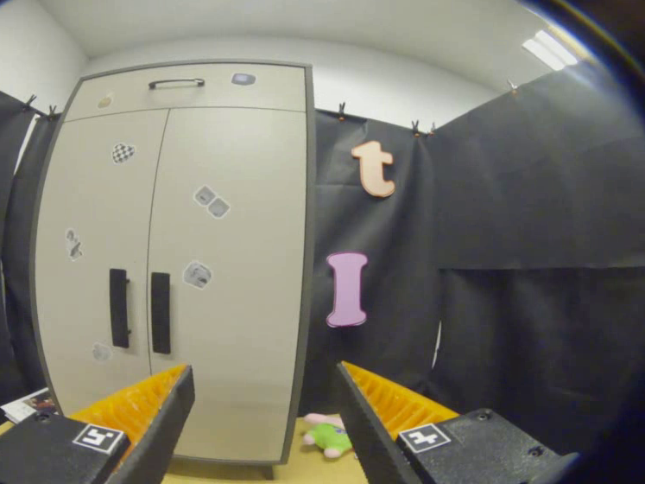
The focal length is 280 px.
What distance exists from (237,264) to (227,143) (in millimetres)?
239

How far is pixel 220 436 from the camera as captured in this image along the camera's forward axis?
1.258 ft

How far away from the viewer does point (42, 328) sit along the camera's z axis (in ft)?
0.973

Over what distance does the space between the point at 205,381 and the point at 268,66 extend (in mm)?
720

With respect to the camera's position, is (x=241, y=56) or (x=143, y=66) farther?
(x=241, y=56)

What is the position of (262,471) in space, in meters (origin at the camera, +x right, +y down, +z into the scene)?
(-0.109, 0.689, 0.480)

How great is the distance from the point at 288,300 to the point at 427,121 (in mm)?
1436

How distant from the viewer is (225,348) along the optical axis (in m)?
0.399

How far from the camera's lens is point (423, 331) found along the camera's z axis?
1.132 meters

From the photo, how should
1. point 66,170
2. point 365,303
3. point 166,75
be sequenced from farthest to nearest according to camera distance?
point 365,303 > point 166,75 > point 66,170

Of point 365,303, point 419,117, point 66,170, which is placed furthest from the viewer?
point 419,117

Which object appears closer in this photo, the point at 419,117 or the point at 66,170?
the point at 66,170

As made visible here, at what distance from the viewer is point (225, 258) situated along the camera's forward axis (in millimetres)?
409

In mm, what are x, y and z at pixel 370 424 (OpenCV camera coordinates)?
(24, 79, 85)

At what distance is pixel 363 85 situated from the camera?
131.8 centimetres

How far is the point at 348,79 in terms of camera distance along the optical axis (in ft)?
4.280

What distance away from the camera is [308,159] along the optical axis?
18.09 inches

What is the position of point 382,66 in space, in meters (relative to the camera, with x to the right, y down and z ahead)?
(0.467, -1.261, 1.414)

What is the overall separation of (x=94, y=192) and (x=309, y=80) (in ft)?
1.611

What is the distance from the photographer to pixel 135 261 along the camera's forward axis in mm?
370

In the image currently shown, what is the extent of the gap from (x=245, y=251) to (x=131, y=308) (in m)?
0.224

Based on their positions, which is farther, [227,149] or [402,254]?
[402,254]

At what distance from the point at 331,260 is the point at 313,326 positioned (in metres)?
0.292
